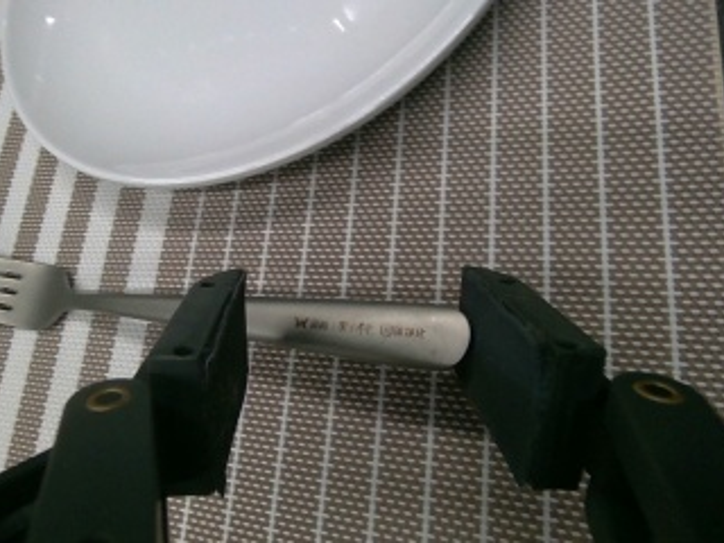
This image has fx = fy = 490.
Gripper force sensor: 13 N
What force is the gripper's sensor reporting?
The gripper's force sensor reports 13 N.
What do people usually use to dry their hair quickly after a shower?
A hair dryer
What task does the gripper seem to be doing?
It seems to be picking up or placing a fork beside a white dish.
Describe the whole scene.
A metal fork lies on a brown and white striped woven mat, with its handle between two dark gripper fingers. Part of a glossy white dish is visible at the top left.
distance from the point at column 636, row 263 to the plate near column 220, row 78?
Approx. 139 millimeters.
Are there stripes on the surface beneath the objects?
Yes, there are stripes.
